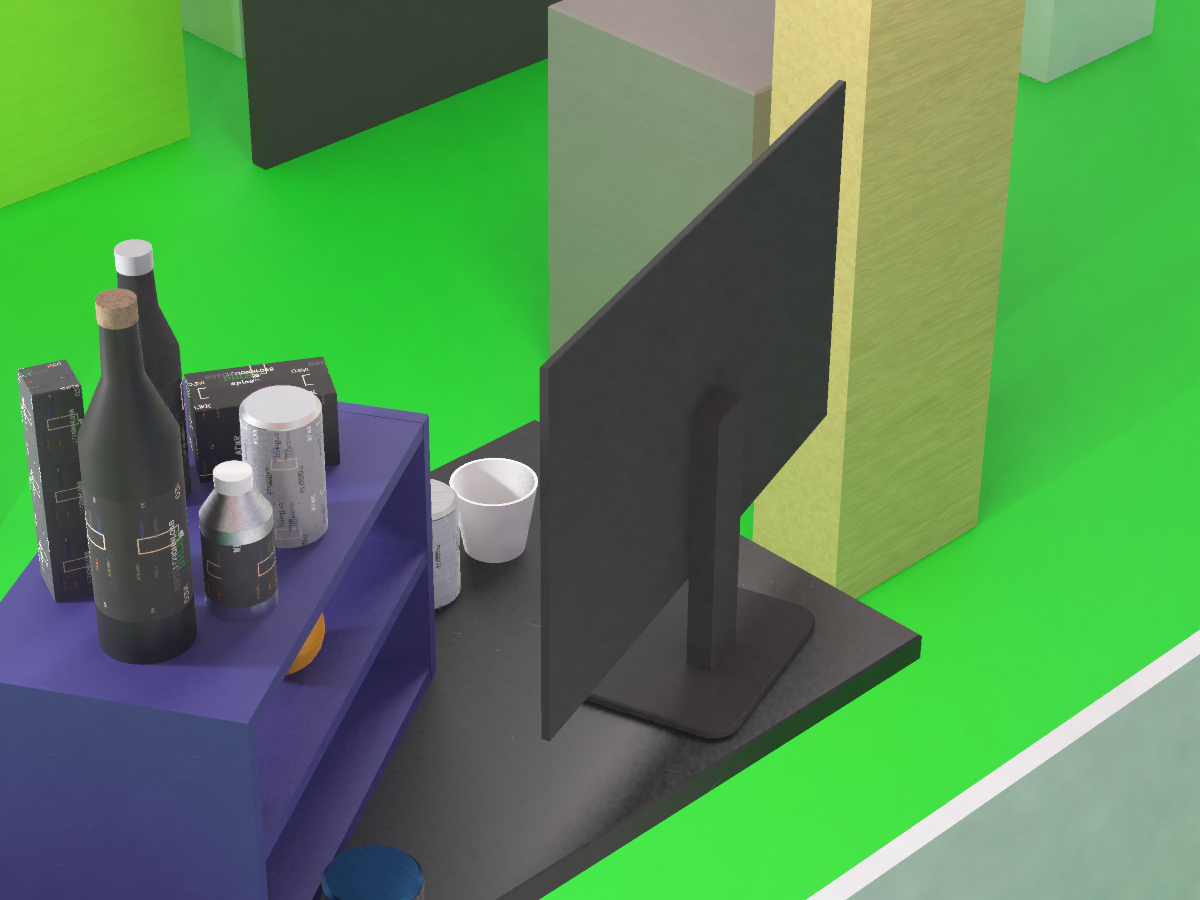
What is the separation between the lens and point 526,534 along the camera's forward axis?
2.815 meters

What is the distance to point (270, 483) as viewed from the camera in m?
2.294

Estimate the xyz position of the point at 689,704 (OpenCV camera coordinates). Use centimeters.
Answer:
(8.1, 23.2, 260.5)

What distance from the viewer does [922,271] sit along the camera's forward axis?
3920 millimetres

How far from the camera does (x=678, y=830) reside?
3.699 metres

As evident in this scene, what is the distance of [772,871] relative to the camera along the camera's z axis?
3.632 m

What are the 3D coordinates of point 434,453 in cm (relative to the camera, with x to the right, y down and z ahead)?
(-25.8, 0.5, 446.0)

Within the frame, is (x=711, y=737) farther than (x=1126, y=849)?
Yes

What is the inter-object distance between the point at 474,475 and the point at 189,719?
72.6cm

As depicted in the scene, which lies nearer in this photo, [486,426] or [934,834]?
[934,834]

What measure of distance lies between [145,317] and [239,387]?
0.137m

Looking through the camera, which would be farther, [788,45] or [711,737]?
[788,45]

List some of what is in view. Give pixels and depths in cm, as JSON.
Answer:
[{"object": "bottle", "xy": [134, 500], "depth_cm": 212.0}, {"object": "cup", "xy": [494, 507], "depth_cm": 276.1}]

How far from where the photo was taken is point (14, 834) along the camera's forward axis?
7.418 ft

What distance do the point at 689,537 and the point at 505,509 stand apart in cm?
25.1

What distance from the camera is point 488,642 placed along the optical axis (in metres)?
2.700

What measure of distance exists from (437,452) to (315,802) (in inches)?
79.10

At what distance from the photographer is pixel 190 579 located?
86.50 inches
